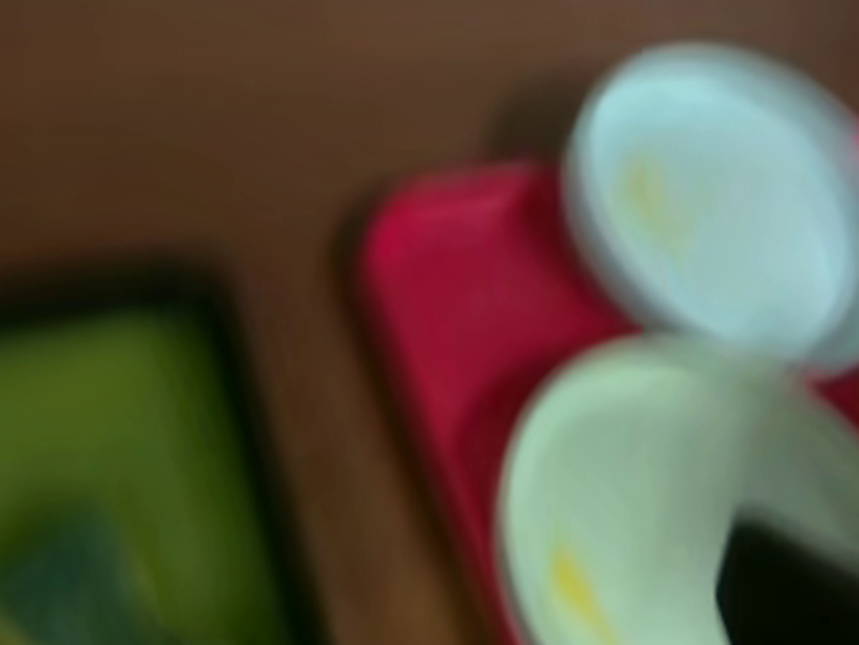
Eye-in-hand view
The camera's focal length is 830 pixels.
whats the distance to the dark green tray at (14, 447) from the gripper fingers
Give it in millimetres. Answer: That's about 282 mm.
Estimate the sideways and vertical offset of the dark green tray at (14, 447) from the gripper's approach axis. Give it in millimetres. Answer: It's 127 mm left and 146 mm down in the gripper's frame.
